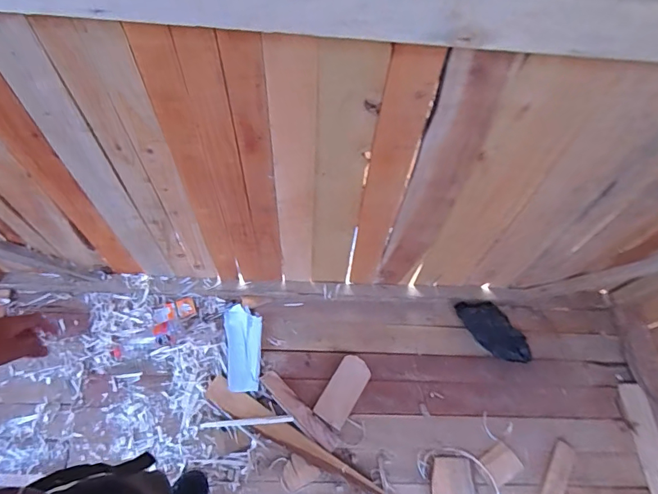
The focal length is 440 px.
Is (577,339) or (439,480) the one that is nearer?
(439,480)

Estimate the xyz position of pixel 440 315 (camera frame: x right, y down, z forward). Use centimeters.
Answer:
(35.9, 22.3, 144.7)

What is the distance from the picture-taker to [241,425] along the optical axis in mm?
1208

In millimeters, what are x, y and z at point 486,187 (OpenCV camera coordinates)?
(360, -138, 1033)

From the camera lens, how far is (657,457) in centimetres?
133.0

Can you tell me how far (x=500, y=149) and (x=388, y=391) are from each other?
2.564 ft

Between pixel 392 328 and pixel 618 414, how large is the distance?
71.7 centimetres

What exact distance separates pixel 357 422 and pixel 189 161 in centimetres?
87.2

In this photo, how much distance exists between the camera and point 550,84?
2.522ft

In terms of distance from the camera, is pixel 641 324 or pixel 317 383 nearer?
pixel 317 383

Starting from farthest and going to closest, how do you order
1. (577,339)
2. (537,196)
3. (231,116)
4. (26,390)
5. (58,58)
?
(577,339) > (26,390) > (537,196) > (231,116) > (58,58)

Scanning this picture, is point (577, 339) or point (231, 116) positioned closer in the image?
point (231, 116)

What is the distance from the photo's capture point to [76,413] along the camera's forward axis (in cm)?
118.3

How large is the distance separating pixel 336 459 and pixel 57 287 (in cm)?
97.5

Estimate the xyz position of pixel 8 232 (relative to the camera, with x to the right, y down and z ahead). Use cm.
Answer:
(-85.1, -3.8, 110.7)

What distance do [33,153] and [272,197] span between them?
19.79 inches

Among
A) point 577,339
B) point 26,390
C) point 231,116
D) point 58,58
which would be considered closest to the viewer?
point 58,58

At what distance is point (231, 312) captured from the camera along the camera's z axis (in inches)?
53.60

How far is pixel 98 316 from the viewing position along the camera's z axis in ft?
4.268

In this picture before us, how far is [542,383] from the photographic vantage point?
1.406 meters

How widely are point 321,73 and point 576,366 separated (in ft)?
4.156

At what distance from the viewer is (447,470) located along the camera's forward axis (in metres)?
1.244

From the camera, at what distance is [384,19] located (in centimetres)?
61.8
